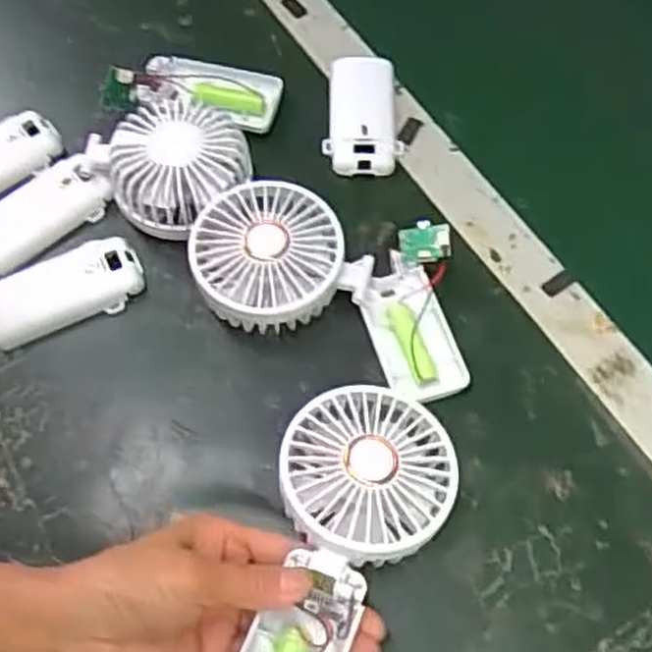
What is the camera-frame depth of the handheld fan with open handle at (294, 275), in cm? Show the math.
Edges: (186, 246), (464, 359)
True size parallel to the image plane ≈ 17.3 cm
Size in the image = √((464 − 186)² + (359 − 246)²) = 300 px
Focal length ≈ 790 px
Depth = focal length × true size / size in the image = 790 × 17.3 / 300 = 45.6 cm
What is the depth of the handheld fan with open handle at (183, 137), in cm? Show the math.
Edges: (178, 56), (178, 241)
True size parallel to the image plane ≈ 11.8 cm
Size in the image = 241 − 56 = 185 px
Depth = focal length × true size / size in the image = 790 × 11.8 / 185 = 50.4 cm
